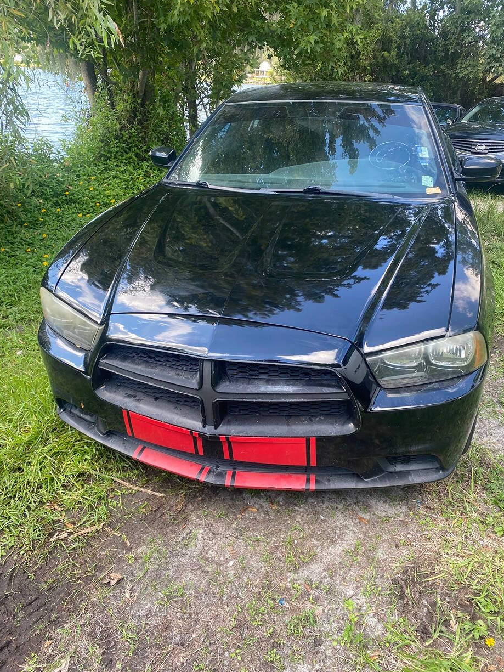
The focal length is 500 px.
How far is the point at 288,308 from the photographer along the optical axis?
5.85 ft

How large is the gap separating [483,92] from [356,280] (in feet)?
48.4

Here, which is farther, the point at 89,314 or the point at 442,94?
the point at 442,94

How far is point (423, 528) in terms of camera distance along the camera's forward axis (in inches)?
77.4

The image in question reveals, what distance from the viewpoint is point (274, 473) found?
1871mm

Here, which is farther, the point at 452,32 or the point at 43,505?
the point at 452,32

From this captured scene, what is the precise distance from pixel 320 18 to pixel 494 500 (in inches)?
210

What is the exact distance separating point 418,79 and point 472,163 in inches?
501

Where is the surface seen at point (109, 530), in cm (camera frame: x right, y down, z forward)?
(-57, 77, 200)

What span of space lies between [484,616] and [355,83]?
10.7ft

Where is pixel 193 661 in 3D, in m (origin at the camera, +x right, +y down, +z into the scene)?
(-0.18, 1.00, 1.54)

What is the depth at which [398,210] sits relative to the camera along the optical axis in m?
2.40

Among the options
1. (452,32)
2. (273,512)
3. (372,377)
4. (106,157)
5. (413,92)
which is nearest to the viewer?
(372,377)

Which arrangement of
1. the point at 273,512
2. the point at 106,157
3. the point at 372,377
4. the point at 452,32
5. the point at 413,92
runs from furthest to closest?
the point at 452,32 → the point at 106,157 → the point at 413,92 → the point at 273,512 → the point at 372,377

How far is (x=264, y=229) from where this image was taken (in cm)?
226

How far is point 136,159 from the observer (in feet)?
20.8

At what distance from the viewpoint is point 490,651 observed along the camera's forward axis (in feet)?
5.06

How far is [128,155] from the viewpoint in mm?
6331

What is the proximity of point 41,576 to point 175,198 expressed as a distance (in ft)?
6.14

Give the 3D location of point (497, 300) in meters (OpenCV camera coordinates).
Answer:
(1.86, -0.27, 3.81)

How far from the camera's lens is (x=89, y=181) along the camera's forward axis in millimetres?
5785

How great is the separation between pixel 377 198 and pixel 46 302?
5.46 ft

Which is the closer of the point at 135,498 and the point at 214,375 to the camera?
the point at 214,375
